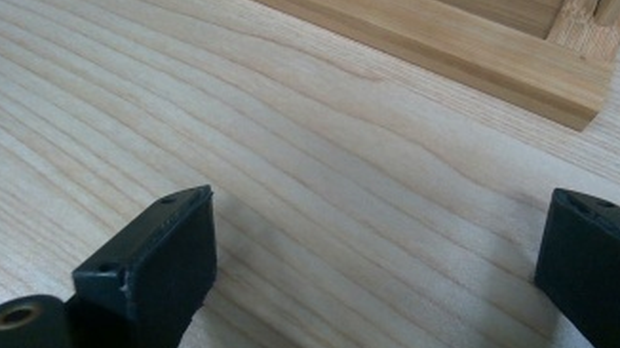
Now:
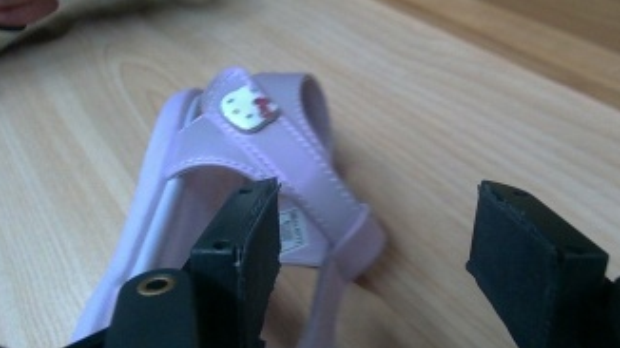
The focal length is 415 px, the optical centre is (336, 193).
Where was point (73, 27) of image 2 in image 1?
out of view
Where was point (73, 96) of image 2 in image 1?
out of view
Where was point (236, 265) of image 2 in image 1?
on the gripper
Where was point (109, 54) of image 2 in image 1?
out of view
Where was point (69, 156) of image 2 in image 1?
out of view
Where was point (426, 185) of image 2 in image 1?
out of view
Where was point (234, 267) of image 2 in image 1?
on the gripper
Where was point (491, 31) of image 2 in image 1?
out of view
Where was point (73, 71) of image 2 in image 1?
out of view
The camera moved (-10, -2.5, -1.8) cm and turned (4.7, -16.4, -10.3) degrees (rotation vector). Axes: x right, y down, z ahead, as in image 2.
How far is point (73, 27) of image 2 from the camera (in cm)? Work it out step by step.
In image 1: out of view, so can't triangulate
Depth: about 29.1 cm
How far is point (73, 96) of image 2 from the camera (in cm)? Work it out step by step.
In image 1: out of view, so can't triangulate
Depth: about 24.5 cm
